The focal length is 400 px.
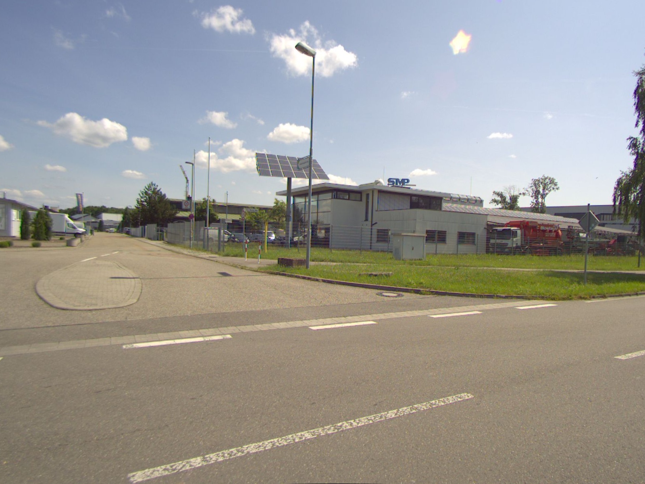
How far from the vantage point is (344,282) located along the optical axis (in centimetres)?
1264

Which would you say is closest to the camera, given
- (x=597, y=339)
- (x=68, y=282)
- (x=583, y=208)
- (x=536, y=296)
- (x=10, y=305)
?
(x=597, y=339)

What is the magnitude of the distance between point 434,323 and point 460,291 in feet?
14.2

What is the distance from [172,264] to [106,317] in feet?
28.6

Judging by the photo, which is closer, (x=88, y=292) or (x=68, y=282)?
(x=88, y=292)

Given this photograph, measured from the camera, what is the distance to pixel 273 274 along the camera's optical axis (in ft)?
46.6

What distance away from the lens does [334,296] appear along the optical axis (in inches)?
404

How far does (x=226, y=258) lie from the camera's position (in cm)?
1913

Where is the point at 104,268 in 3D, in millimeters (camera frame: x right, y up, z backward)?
(-7485, -862, -14013)

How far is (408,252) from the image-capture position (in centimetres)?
2602

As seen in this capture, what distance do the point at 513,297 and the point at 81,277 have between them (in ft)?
41.1

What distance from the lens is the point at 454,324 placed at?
7.46 m

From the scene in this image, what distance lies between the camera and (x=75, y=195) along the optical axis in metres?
66.6

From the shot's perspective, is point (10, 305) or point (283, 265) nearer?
point (10, 305)

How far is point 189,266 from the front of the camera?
1558cm

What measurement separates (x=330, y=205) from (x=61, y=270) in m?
32.8

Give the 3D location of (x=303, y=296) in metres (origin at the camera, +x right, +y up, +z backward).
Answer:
(-0.48, -1.33, -10.14)

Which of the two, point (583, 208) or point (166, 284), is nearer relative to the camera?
point (166, 284)

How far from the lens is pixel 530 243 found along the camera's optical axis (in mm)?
42069

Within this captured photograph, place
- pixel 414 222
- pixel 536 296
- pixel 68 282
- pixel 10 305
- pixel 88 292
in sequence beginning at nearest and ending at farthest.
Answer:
pixel 10 305
pixel 88 292
pixel 68 282
pixel 536 296
pixel 414 222

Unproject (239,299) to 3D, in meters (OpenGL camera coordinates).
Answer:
(-1.92, -1.30, -9.35)

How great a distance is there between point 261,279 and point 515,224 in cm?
3493

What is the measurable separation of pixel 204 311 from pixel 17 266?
31.0 ft
